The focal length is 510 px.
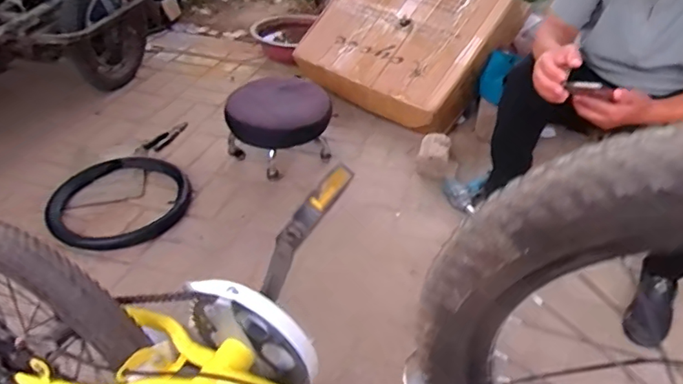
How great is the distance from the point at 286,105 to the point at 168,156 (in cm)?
46.2

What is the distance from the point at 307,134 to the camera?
60.52 inches

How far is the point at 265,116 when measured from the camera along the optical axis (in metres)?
1.518

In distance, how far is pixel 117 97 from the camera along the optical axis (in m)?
2.005

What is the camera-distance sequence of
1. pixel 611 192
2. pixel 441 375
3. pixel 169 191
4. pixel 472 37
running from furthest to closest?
1. pixel 472 37
2. pixel 169 191
3. pixel 441 375
4. pixel 611 192

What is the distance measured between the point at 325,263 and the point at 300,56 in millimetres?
932

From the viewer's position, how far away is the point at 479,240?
27.0cm

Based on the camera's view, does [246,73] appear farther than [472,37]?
Yes

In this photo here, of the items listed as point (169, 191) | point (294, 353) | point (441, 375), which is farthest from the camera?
point (169, 191)

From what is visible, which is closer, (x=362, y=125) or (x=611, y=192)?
(x=611, y=192)

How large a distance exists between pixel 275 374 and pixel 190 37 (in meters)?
2.267

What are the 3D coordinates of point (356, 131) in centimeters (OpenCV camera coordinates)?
(5.5, -21.2, 179.2)

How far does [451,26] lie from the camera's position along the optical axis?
5.712 ft

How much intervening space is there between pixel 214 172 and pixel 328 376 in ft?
2.536

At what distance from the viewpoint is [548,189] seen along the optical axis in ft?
0.774

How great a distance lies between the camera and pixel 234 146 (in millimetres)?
1662

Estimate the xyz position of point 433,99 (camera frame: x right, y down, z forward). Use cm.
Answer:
(30.4, -30.4, 166.0)

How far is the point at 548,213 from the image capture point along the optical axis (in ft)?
0.773

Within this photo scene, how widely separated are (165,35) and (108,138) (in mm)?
929

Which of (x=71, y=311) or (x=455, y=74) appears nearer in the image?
(x=71, y=311)

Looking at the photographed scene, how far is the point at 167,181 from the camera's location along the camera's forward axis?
158.0cm

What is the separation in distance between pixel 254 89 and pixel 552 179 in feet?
4.526

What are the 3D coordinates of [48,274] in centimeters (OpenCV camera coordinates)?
(-30.5, 8.5, 57.8)
